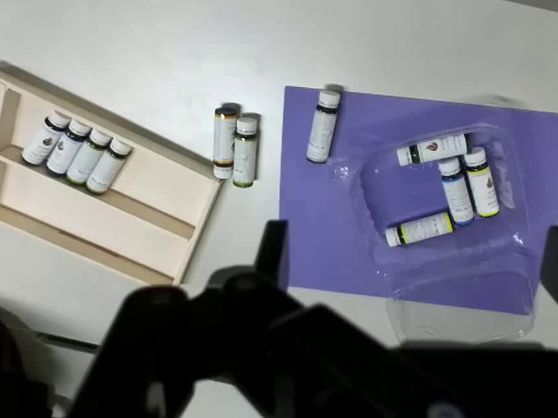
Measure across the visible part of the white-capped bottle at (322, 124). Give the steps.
True span ≈ 8.4 cm
Edge pixels: (315, 163), (330, 90)
Span in pixels = √((330 - 315)² + (163 - 90)²) = 75 px
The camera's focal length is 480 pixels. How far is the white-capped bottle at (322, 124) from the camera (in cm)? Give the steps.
Distance = focal length × true span / span in pixels = 480 × 8.4 / 75 = 53.8 cm
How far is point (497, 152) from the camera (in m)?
0.531
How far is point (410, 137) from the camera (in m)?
0.534
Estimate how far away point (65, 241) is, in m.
0.604
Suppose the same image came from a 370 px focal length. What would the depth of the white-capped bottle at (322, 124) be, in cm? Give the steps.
Distance = focal length × true span / span in pixels = 370 × 8.4 / 75 = 41.4 cm
